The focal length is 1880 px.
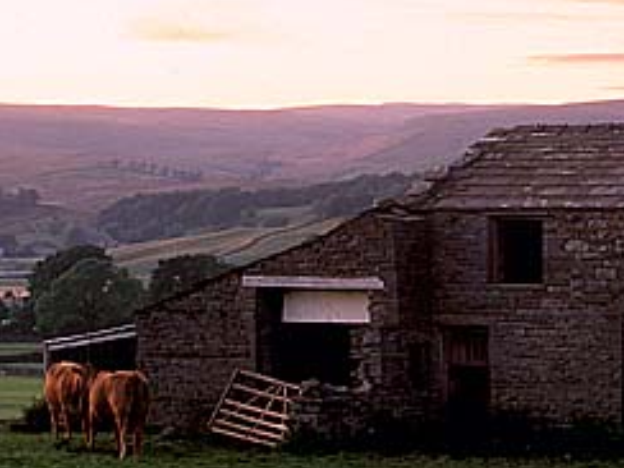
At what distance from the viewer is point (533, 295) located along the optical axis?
103 ft

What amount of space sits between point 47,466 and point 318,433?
212 inches

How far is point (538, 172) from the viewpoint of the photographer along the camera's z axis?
3283 cm

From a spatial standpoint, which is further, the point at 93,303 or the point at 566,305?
the point at 93,303

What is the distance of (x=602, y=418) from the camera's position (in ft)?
99.7

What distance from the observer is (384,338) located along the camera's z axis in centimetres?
3190

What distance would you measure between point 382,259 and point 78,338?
7259mm

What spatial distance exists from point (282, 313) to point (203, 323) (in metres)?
1.42

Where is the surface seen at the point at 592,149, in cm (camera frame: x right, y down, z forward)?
(499, -150, 3330)

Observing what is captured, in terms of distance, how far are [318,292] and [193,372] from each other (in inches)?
104

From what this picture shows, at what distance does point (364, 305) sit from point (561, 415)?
158 inches

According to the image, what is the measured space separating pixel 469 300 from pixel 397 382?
1.85 metres

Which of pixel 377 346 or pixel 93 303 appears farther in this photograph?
pixel 93 303

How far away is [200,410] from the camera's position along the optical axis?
3337cm

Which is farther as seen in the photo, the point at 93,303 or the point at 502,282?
the point at 93,303

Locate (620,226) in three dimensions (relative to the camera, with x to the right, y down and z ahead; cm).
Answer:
(504, -12, 3054)

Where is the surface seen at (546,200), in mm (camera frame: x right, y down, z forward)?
(3943, -559, 31585)

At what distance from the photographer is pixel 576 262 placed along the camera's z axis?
101 feet

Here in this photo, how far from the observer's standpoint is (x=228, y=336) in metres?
33.3

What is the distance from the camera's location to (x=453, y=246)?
3242 centimetres

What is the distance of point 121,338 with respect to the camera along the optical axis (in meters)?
35.8
